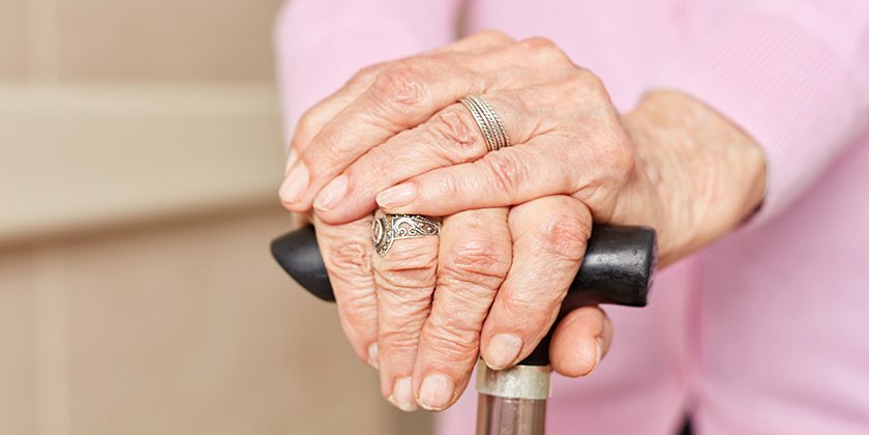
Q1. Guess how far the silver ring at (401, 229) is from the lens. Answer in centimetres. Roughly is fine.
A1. 28 cm

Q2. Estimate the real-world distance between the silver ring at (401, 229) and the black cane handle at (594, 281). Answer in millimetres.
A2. 61 mm

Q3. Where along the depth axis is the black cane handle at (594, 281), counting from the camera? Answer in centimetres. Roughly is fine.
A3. 28 cm

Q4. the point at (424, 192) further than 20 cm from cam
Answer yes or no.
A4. yes

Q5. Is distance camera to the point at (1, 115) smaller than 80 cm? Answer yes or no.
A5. yes

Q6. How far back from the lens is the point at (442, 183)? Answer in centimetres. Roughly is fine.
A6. 28 cm

